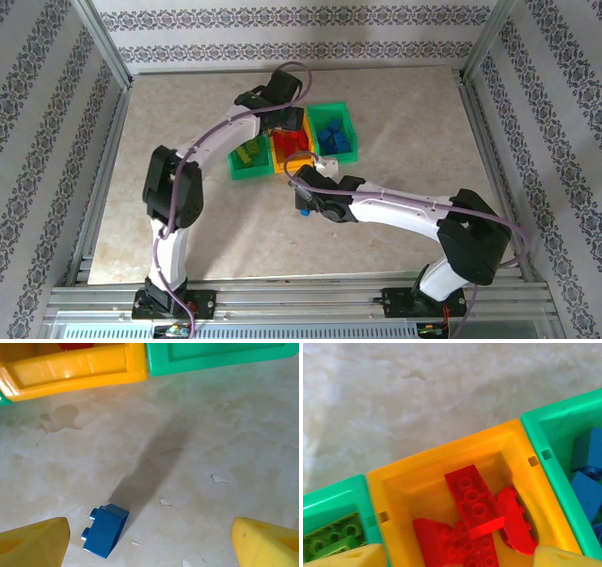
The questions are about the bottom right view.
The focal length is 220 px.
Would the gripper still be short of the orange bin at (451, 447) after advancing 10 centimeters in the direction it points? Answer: nope
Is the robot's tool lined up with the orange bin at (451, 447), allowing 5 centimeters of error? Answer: yep
